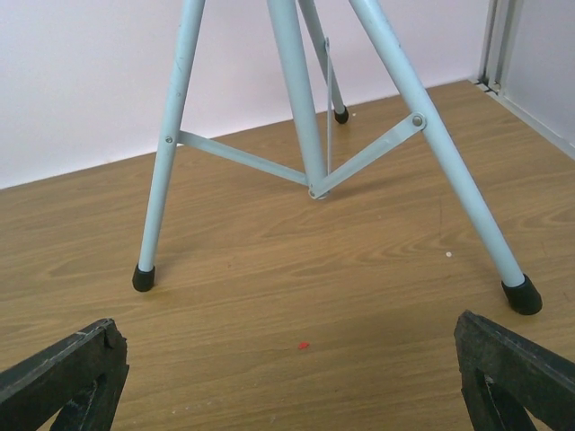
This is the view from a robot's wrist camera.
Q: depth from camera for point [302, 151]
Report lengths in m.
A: 0.312 m
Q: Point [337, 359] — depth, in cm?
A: 25.0 cm
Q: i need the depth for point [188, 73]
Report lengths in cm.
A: 23.8 cm
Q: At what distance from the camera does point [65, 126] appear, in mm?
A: 543 mm
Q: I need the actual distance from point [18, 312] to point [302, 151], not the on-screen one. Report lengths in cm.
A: 32.7 cm
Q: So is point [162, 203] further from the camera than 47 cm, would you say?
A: No
